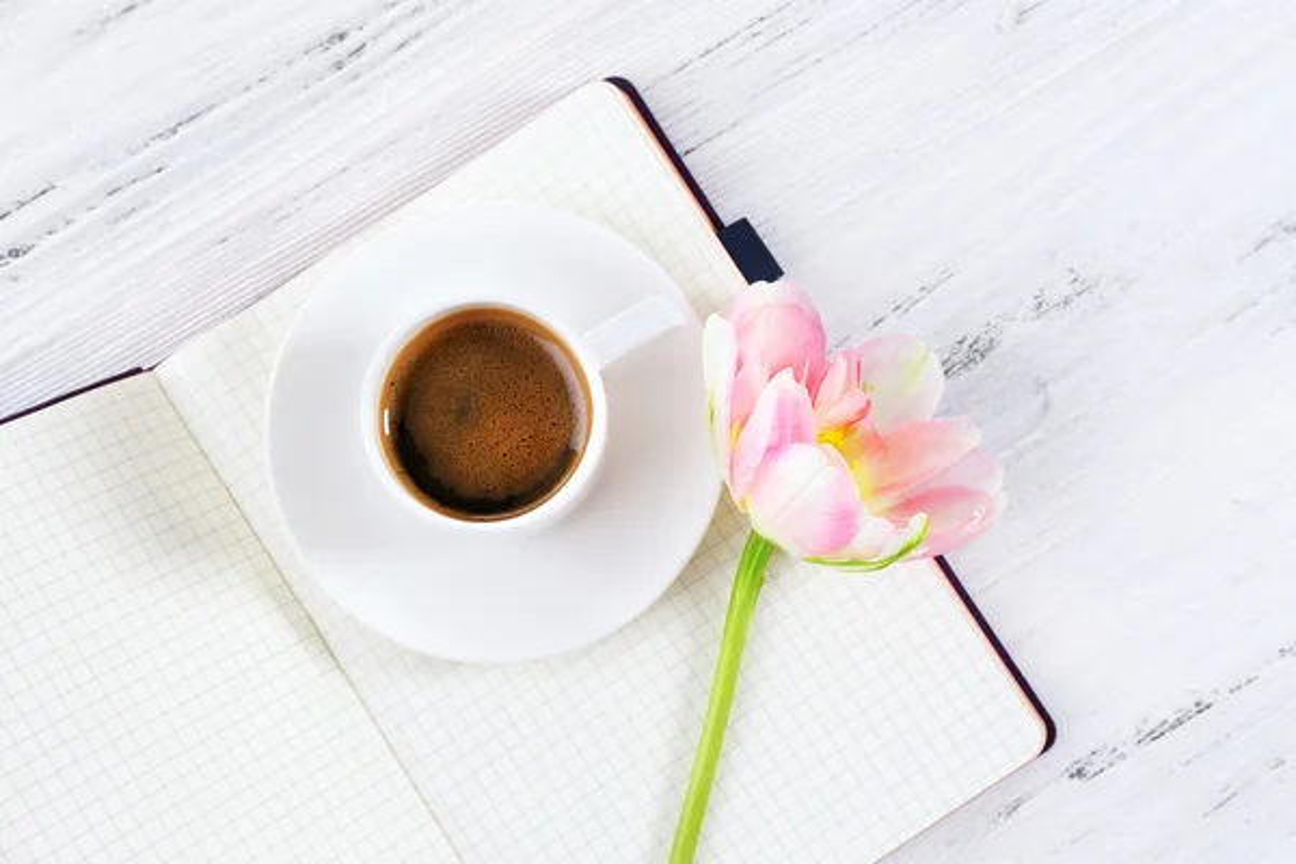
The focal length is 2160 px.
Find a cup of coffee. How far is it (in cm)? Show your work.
Position in the image: (497, 409)
Edge pixels: (374, 469), (683, 320)
Apparent size = √((683 - 374)² + (469 - 320)²) = 343 px
Actual size ≈ 8.6 cm
Distance = focal length · actual size / apparent size = 2160 · 8.6 / 343 = 54.2 cm
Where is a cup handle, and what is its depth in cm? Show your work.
Position in the image: (633, 329)
Edge pixels: (590, 348), (679, 303)
Apparent size = √((679 - 590)² + (348 - 303)²) = 100 px
Actual size ≈ 2.4 cm
Distance = focal length · actual size / apparent size = 2160 · 2.4 / 100 = 51.8 cm
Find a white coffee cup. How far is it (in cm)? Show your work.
Position in the image: (590, 370)
Edge pixels: (379, 474), (681, 318)
Apparent size = √((681 - 379)² + (474 - 318)²) = 340 px
Actual size ≈ 8.1 cm
Distance = focal length · actual size / apparent size = 2160 · 8.1 / 340 = 51.5 cm
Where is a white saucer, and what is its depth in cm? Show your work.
Position in the image: (465, 564)
Edge pixels: (396, 227), (577, 646)
Apparent size = √((577 - 396)² + (646 - 227)²) = 456 px
Actual size ≈ 11.4 cm
Distance = focal length · actual size / apparent size = 2160 · 11.4 / 456 = 54.0 cm
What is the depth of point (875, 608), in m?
0.562
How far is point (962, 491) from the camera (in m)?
0.504
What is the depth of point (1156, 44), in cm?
59.5
